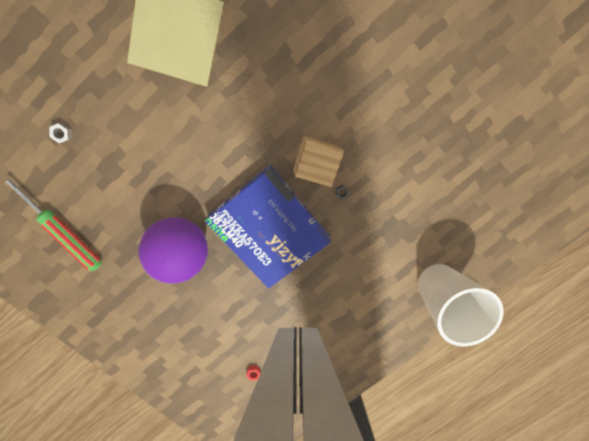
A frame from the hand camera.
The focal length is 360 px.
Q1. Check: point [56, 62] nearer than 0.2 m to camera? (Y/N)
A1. N.

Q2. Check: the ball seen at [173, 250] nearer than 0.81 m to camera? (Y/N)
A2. Y.

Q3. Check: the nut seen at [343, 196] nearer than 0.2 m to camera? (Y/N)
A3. N.

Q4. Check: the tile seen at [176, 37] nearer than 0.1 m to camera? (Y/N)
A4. N.

